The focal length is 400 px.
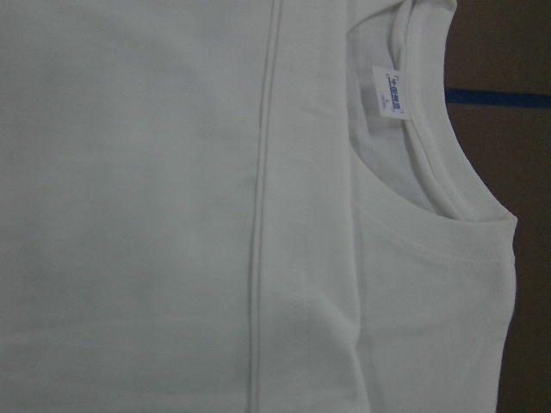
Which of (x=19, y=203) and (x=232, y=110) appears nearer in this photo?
(x=19, y=203)

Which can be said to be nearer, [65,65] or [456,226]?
[65,65]

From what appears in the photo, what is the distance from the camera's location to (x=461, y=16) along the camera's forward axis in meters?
0.261

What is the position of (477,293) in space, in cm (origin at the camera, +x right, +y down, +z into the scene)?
(10.7, 4.7, 21.1)

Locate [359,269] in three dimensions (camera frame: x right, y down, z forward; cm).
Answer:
(4.1, 3.2, 19.9)

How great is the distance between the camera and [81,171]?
0.576ft

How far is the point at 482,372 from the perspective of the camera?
0.205 m

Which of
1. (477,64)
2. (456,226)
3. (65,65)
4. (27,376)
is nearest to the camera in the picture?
(27,376)

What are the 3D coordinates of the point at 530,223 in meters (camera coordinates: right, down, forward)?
(0.152, 0.011, 0.238)

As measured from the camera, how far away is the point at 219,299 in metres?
0.180

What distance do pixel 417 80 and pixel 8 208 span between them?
0.723 ft

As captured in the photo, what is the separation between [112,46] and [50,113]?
0.045 metres

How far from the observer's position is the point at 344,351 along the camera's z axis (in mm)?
189

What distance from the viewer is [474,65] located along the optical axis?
25.4 cm

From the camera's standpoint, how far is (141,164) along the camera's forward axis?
0.183 metres

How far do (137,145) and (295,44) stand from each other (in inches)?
4.10

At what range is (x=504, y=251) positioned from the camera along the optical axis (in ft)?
0.724

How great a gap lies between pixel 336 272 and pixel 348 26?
5.65 inches

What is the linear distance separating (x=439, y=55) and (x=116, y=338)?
23.6 cm

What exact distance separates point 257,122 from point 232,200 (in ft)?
0.142

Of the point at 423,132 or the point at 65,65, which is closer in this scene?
the point at 65,65

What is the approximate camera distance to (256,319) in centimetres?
18.2

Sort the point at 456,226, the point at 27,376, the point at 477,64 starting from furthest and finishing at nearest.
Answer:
the point at 477,64 > the point at 456,226 > the point at 27,376
